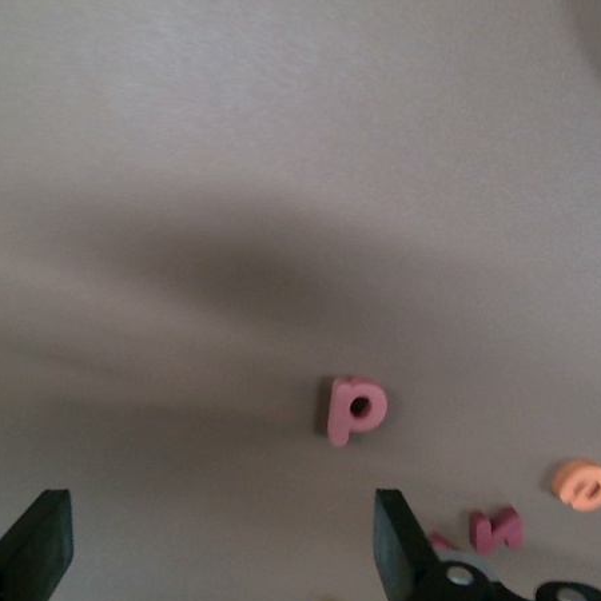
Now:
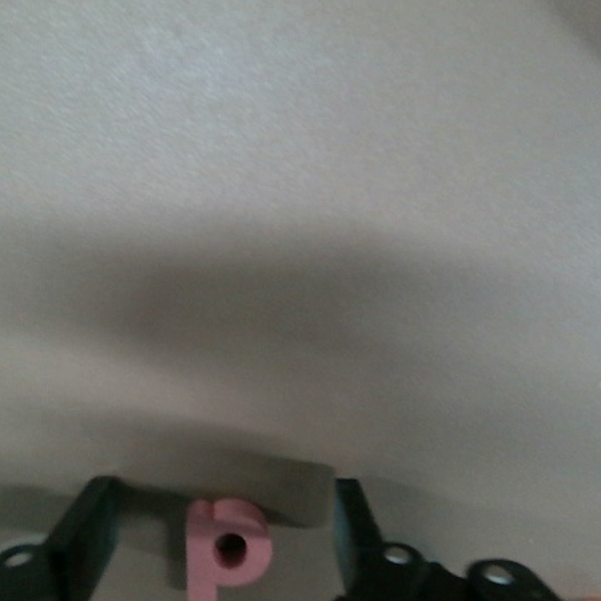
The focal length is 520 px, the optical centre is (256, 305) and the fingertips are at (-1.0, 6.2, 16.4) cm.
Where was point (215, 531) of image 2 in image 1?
[350, 394]
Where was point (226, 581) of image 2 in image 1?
[355, 427]
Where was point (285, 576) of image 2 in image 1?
[396, 425]
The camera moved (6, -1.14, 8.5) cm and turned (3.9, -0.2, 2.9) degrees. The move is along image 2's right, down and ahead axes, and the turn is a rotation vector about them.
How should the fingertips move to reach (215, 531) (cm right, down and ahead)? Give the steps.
Match in image 1: (350, 394)
Lens distortion: small
Without the rotation = (350, 394) rotated by (-3.9, 0.2, -2.9) degrees = (359, 426)
Disparity in x = 359 - 215 = 144 px
Pixels from centre = 359 - 256 = 103 px
Depth = (focal length · move right - pixels from centre · move ahead) / disparity = (520 · 6 - 103 · 8.5) / 144 = (3120 - 875.5) / 144 = 2244.5 / 144 = 15.6 cm
Right of the camera = (x - centre x) · depth / focal length = (215 - 256) · 15.6 / 520 = -1.2 cm
Down from the camera = (y - centre y) · depth / focal length = (531 - 305) · 15.6 / 520 = 6.8 cm
Offset = (right, down, depth) - fingertips = (-1.2, 6.8, 15.6) - (-1.0, 6.2, 16.4) = (-0.2, 0.6, -0.8) cm
Would closing now pinch that exact spot? yes
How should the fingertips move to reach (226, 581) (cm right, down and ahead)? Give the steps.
Match in image 1: (355, 427)
Lens distortion: small
Without the rotation = (355, 427) rotated by (-3.9, 0.2, -2.9) degrees = (366, 460)
Disparity in x = 366 - 226 = 140 px
Pixels from centre = 366 - 256 = 110 px
Depth = (focal length · move right - pixels from centre · move ahead) / disparity = (520 · 6 - 110 · 8.5) / 140 = (3120 - 935) / 140 = 2185 / 140 = 15.6 cm
Right of the camera = (x - centre x) · depth / focal length = (226 - 256) · 15.6 / 520 = -0.9 cm
Down from the camera = (y - centre y) · depth / focal length = (581 - 305) · 15.6 / 520 = 8.3 cm
Offset = (right, down, depth) - fingertips = (-0.9, 8.3, 15.6) - (-1.0, 6.2, 16.4) = (0.1, 2.1, -0.8) cm
Would closing now pinch that exact spot? no
